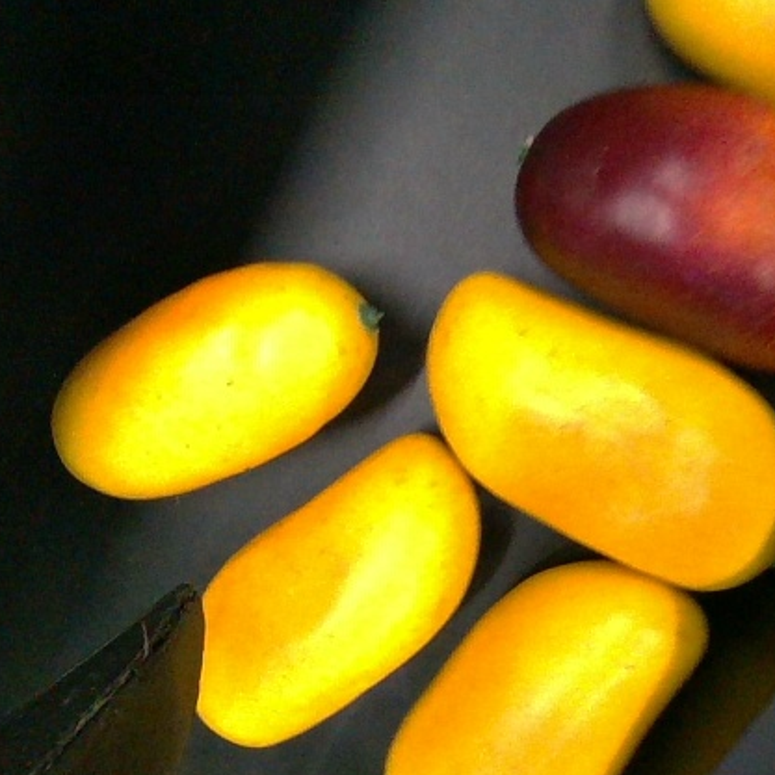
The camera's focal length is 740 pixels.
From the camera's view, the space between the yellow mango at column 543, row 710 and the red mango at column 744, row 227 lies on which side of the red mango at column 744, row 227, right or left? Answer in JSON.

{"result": "left"}

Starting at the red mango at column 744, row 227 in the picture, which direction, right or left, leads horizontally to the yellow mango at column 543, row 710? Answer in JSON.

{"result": "left"}

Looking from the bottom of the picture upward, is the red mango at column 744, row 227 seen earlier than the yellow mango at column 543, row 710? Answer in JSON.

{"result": "no"}

